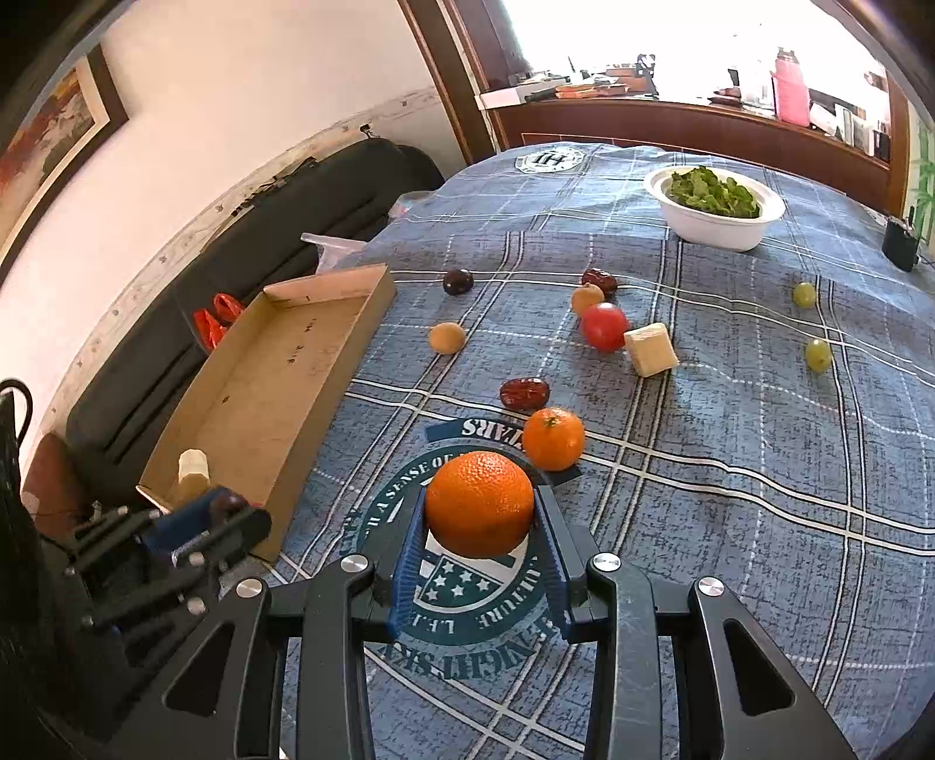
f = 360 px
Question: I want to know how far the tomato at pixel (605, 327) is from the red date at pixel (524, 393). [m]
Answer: 0.07 m

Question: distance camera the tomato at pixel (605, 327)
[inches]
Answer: 9 in

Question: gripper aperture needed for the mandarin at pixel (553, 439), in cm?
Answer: 3 cm

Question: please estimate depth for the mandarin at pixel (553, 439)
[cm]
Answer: 18 cm

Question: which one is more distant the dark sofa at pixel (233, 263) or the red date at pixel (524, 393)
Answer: the dark sofa

